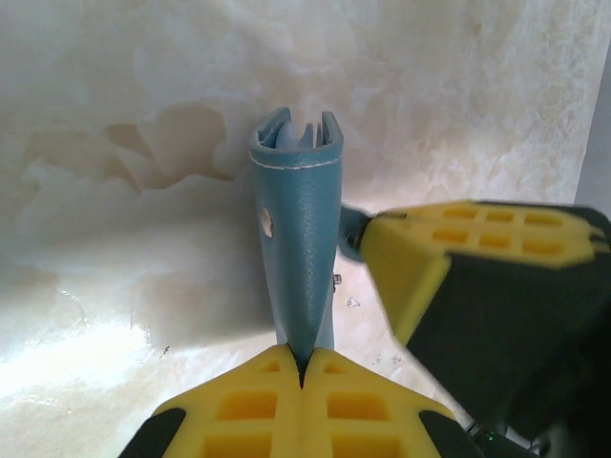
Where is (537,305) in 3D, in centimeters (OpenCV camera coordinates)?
(5.6, 1.7, 8.8)

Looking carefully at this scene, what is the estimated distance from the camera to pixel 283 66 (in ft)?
0.475

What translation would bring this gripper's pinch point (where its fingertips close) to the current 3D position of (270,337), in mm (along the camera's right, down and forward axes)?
(-14, 13, 76)

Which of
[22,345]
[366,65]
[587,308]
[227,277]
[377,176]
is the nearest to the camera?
[587,308]

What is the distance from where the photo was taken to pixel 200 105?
0.126m

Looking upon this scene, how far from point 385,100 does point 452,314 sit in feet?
0.418

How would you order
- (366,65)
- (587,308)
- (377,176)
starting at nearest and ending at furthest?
(587,308) < (366,65) < (377,176)

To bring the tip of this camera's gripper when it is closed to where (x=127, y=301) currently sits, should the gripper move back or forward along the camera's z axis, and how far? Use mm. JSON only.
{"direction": "forward", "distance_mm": 28}

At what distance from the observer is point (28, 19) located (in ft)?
0.299

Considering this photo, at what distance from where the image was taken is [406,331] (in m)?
0.111

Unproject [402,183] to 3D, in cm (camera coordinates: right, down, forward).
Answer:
(6.0, -2.8, 21.8)

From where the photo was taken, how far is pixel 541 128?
366 millimetres

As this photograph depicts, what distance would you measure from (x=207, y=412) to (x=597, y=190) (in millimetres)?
676

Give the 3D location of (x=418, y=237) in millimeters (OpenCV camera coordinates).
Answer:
(35, 1, 110)

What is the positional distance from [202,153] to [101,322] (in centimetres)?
6.4

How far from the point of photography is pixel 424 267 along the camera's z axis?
3.98 inches

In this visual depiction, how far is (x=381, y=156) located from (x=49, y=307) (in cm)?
16.0

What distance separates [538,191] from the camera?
1.321 ft

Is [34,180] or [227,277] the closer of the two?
[34,180]

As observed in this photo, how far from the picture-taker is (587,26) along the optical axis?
399 millimetres

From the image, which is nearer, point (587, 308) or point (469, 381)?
point (587, 308)

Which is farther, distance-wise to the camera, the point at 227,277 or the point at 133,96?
the point at 227,277

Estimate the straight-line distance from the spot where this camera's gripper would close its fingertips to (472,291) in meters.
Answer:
0.047

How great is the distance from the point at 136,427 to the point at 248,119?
11.9cm

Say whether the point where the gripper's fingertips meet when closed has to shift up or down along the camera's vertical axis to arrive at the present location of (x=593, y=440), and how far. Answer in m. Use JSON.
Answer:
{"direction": "down", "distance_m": 0.019}

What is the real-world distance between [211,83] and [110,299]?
0.078 metres

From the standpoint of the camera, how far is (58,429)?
0.378 ft
